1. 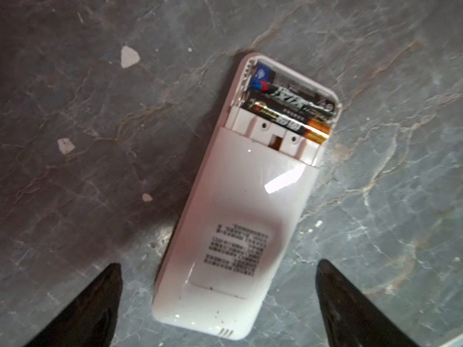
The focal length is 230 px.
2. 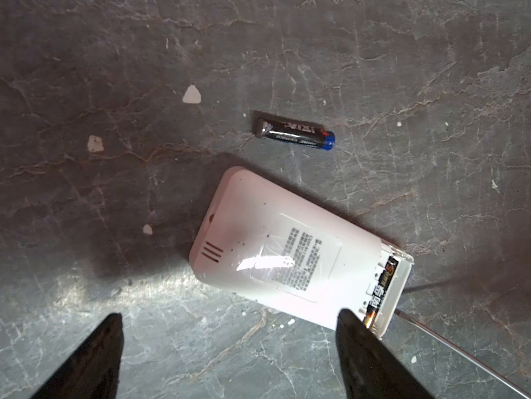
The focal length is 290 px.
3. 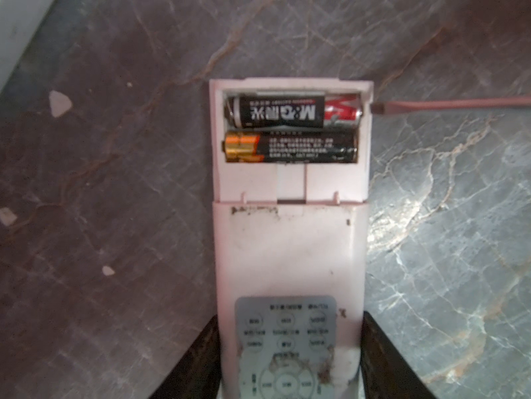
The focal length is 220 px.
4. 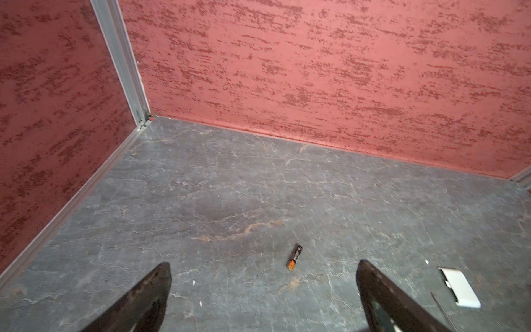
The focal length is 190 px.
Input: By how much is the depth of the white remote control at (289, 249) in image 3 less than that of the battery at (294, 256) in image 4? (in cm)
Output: 24.6 centimeters
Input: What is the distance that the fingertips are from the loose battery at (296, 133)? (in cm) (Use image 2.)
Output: 8.8 centimeters
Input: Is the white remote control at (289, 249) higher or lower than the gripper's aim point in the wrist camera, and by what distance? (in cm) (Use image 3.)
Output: up 4.0 centimeters
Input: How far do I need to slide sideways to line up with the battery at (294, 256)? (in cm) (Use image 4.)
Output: right 5.6 centimeters
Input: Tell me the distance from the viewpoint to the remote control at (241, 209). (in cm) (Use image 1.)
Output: 10.6 centimeters
